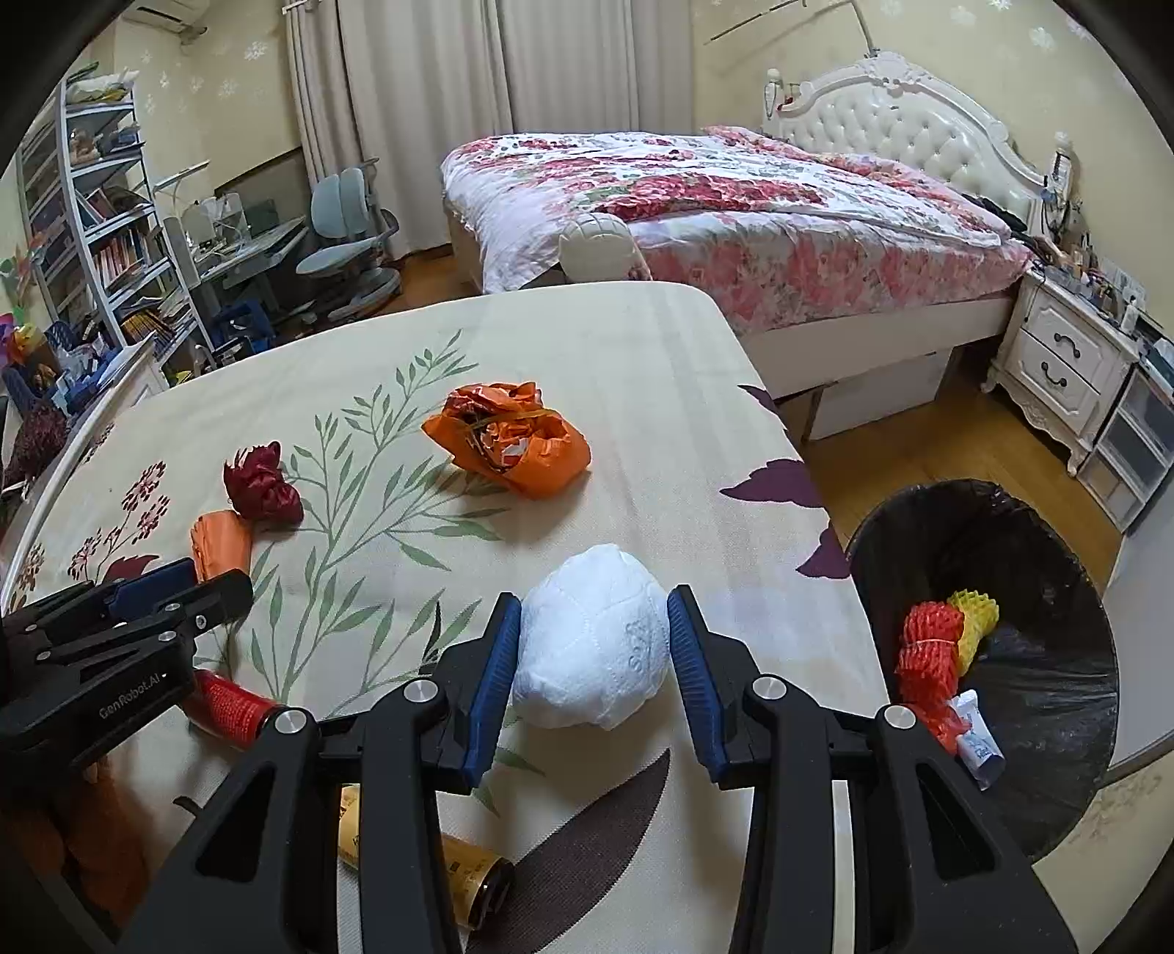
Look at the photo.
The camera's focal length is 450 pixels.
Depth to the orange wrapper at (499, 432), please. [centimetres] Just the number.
15.8
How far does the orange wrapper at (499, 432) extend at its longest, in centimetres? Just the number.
5.5
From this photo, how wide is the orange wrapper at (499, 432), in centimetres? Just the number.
3.7
